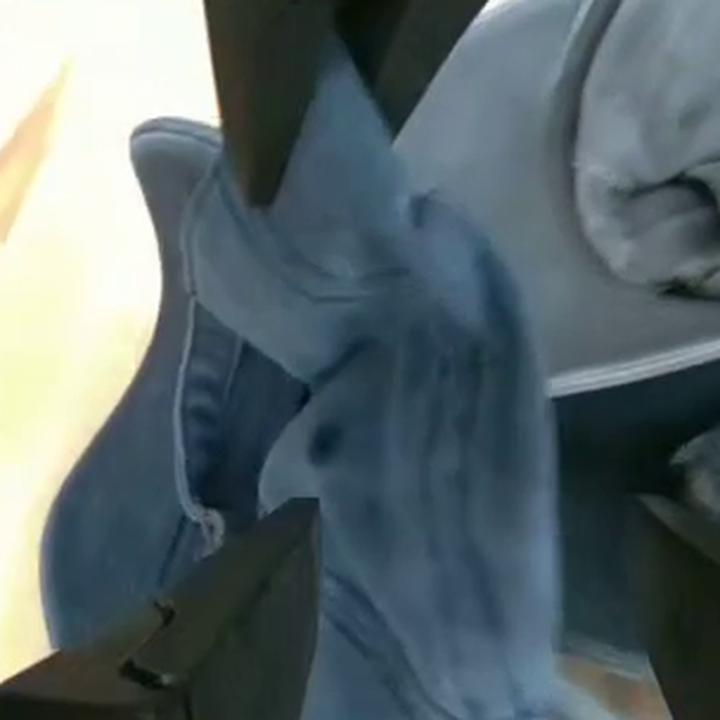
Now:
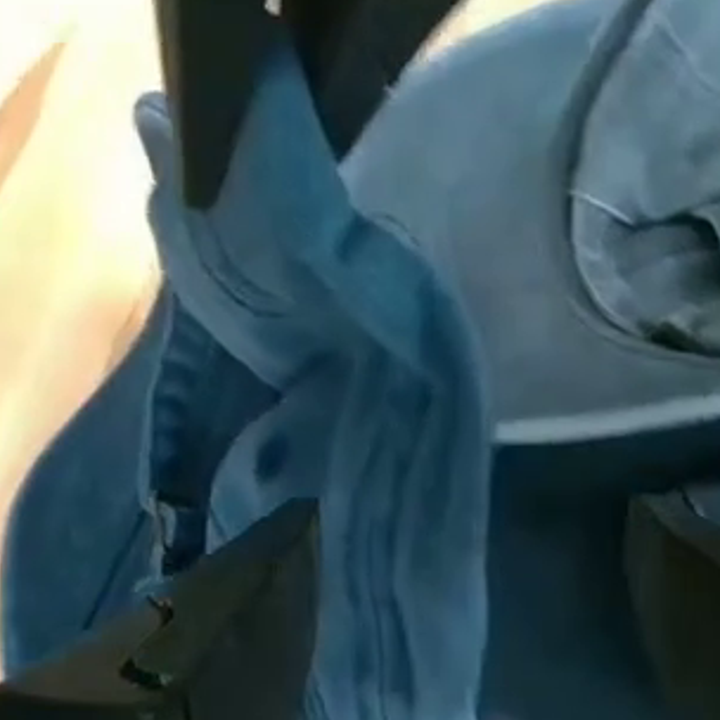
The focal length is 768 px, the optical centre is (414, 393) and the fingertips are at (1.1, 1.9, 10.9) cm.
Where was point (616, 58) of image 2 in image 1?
[603, 33]
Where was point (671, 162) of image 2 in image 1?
[665, 127]
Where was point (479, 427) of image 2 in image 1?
[536, 378]
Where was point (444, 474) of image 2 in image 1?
[507, 425]
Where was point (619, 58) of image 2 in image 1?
[606, 33]
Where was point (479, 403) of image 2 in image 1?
[534, 356]
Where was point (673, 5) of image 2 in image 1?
out of view
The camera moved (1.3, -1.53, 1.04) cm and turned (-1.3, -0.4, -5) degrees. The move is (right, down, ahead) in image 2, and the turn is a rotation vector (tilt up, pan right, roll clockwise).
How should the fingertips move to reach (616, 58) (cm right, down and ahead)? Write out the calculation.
In image 1: (603, 33)
Lens distortion: small
Corrected for the turn = (603, 33) rotated by (1.3, 0.4, 5) degrees = (643, 29)
Parallax in y = 29 − 58 = -29 px
Pixels from centre = 29 − 393 = -364 px
Depth = (focal length × move down − pixels from centre × move ahead) / parallax = (768 × (-1.53) − (-364) × 1.04) / (-29) = (-1175.04 − (-378.56)) / (-29) = -796.48 / (-29) = 27.5 cm
Right of the camera = (x − centre x) × depth / focal length = (616 − 414) × 27.5 / 768 = 7.2 cm
Down from the camera = (y − centre y) × depth / focal length = (58 − 393) × 27.5 / 768 = -12.0 cm
Offset = (right, down, depth) − fingertips = (7.2, -12.0, 27.5) − (1.1, 1.9, 10.9) = (6.1, -13.9, 16.6) cm
If I closed now, would that point be between the fingertips? no
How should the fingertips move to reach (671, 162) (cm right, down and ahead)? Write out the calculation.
In image 1: (665, 127)
Lens distortion: small
Corrected for the turn = (665, 127) rotated by (1.3, 0.4, 5) degrees = (696, 130)
Parallax in y = 130 − 162 = -32 px
Pixels from centre = 130 − 393 = -263 px
Depth = (focal length × move down − pixels from centre × move ahead) / parallax = (768 × (-1.53) − (-263) × 1.04) / (-32) = (-1175.04 − (-273.52)) / (-32) = -901.52 / (-32) = 28.2 cm
Right of the camera = (x − centre x) × depth / focal length = (671 − 414) × 28.2 / 768 = 9.4 cm
Down from the camera = (y − centre y) × depth / focal length = (162 − 393) × 28.2 / 768 = -8.5 cm
Offset = (right, down, depth) − fingertips = (9.4, -8.5, 28.2) − (1.1, 1.9, 10.9) = (8.3, -10.4, 17.3) cm
If I closed now, would that point be between the fingertips? no
